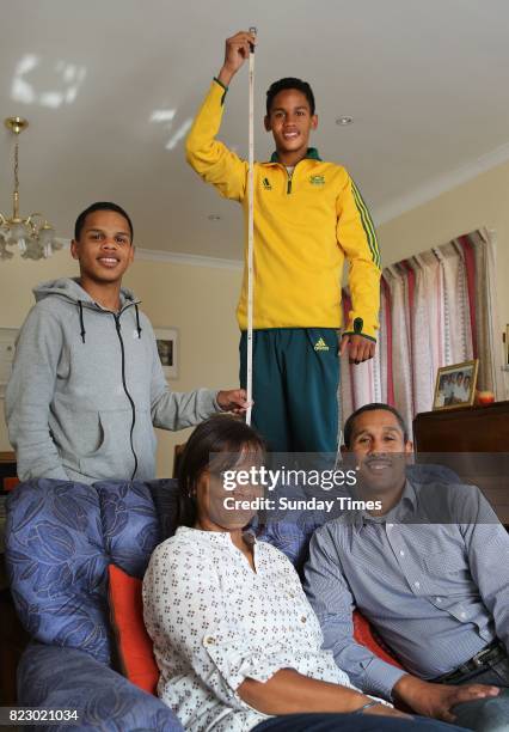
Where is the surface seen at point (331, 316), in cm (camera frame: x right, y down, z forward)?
(27, -17, 255)

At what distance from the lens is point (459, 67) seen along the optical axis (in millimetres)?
3660

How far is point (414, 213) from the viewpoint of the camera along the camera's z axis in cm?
534

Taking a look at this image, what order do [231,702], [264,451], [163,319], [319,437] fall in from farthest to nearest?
[163,319] → [319,437] → [264,451] → [231,702]

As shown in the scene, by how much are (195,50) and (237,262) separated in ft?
11.2

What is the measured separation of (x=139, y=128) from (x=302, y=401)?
2479 millimetres

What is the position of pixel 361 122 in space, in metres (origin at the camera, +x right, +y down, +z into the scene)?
(0.62, -1.41, 4.21)

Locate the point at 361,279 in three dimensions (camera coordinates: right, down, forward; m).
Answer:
(0.38, -0.31, 2.56)

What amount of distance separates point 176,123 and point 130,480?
277 centimetres

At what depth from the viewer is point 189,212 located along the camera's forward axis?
18.3 feet

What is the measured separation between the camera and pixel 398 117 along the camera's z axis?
13.6 feet

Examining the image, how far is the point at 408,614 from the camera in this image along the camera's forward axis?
1.77m

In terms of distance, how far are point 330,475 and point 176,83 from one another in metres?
2.44

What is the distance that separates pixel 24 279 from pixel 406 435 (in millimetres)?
4646

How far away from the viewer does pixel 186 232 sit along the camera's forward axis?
6.04 meters

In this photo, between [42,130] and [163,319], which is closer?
[42,130]

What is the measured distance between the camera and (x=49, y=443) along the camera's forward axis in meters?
1.91

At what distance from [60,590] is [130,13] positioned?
102 inches

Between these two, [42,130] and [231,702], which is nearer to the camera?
[231,702]

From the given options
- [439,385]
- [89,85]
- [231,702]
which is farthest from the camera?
[439,385]

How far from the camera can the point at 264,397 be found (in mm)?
2521

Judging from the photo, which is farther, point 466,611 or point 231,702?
point 466,611

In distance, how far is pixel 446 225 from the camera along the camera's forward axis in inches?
197
